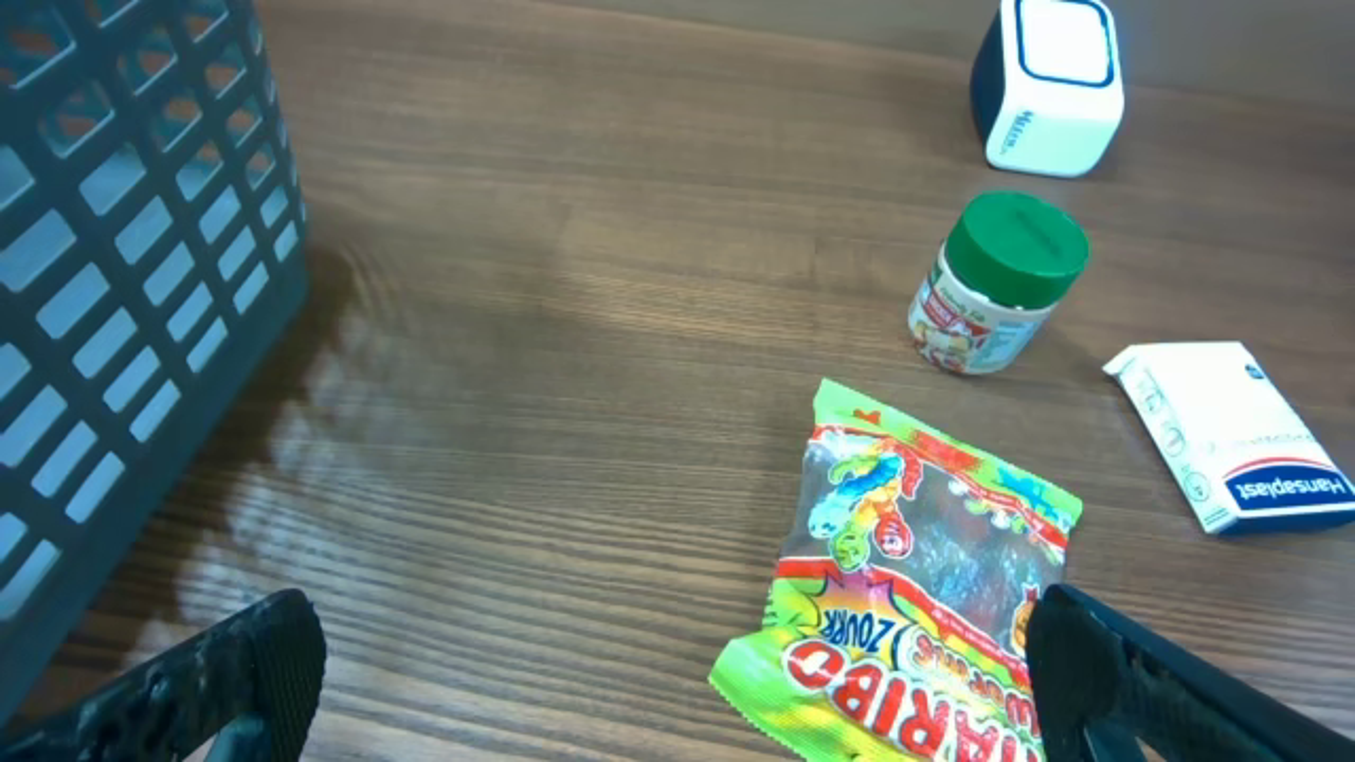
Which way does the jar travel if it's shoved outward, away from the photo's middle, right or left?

right

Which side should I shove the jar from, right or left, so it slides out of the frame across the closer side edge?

left

